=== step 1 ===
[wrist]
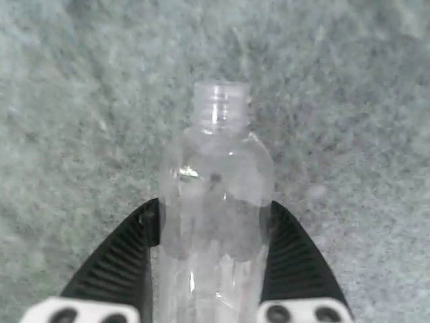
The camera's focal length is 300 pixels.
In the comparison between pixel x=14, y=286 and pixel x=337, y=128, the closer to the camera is pixel x=337, y=128.
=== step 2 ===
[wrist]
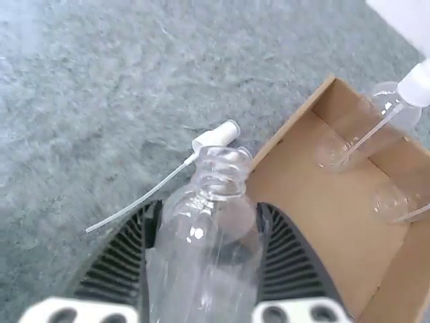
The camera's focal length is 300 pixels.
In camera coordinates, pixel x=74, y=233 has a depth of 23.2 centimetres.
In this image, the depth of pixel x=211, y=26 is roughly 33.1 centimetres.
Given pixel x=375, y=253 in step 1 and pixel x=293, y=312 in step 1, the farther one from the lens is pixel x=375, y=253 in step 1.
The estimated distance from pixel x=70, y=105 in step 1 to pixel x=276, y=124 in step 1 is 8.0 centimetres.
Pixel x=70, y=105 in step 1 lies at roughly 11.7 centimetres from the camera.
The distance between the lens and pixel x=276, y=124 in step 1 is 12.3 centimetres.
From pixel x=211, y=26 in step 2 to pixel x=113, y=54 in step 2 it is 10.9 centimetres.
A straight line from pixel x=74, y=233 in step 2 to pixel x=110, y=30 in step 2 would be 20.0 centimetres long.
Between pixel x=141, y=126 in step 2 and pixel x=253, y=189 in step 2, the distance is 11.8 centimetres.
